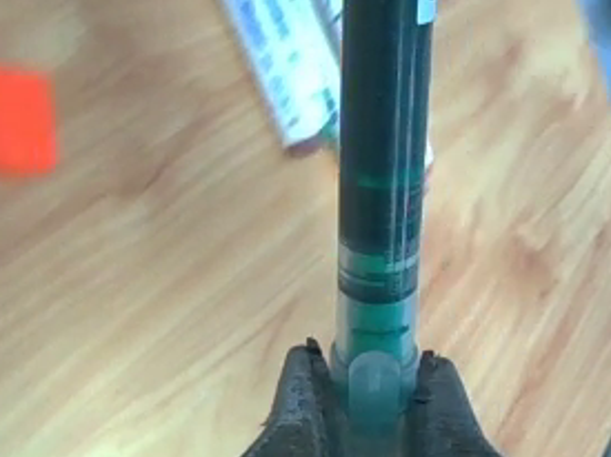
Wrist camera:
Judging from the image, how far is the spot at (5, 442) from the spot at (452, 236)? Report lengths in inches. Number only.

8.7

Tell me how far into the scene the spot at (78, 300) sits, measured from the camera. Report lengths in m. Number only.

0.259

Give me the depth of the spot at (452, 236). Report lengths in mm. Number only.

405

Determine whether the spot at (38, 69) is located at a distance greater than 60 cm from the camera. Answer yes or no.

No

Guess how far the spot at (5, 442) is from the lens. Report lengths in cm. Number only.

23.6

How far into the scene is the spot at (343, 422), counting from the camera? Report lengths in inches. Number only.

4.4

